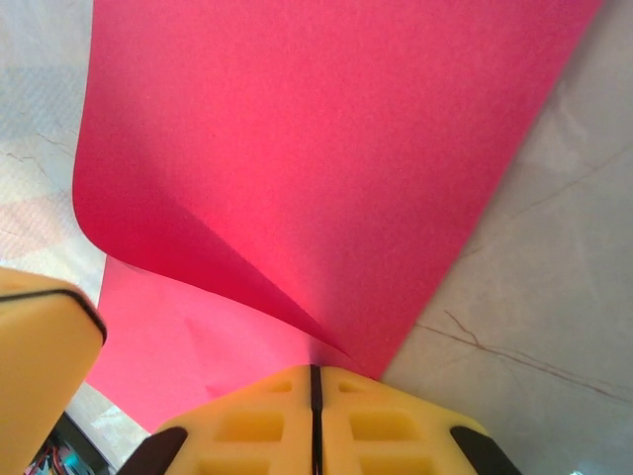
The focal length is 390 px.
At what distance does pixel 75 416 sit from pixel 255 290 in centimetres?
28.3

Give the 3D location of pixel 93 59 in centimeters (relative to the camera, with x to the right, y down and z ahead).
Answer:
(-5.5, -4.5, 9.8)

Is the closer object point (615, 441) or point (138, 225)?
point (615, 441)

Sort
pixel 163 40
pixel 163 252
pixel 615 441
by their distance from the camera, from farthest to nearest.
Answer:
pixel 163 252
pixel 163 40
pixel 615 441

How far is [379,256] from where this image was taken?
0.069 metres

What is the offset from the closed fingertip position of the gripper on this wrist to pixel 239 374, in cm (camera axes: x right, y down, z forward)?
(-2.3, 0.5, 2.1)

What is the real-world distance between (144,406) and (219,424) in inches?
4.91

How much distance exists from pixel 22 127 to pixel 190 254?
95 mm

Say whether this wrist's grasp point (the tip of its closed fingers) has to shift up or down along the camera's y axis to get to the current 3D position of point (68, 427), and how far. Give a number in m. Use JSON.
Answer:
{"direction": "down", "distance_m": 0.115}

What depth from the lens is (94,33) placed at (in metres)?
0.093

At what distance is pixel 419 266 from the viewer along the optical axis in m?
0.065

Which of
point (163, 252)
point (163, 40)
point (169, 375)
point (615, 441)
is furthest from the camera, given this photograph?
point (169, 375)

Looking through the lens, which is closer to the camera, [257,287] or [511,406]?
[511,406]

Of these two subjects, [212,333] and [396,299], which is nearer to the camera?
[396,299]

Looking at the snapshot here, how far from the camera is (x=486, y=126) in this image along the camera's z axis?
51 mm

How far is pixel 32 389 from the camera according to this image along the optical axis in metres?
0.070

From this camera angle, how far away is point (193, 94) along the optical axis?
0.269 feet

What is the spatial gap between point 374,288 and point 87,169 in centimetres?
10.0

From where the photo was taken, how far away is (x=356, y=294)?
7.6cm

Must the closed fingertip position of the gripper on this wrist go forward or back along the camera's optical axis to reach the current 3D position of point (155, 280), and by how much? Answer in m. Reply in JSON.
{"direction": "forward", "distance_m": 0.032}

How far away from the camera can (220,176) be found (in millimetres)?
87

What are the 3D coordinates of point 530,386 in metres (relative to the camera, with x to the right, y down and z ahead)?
(0.035, 0.024, 0.062)

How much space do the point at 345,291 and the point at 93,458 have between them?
1.035ft

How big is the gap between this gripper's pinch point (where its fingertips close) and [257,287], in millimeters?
28

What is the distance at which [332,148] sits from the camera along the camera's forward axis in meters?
0.066

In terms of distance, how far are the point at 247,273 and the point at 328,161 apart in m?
0.038

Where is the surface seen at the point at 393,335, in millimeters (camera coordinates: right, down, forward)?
(16, 19, 74)
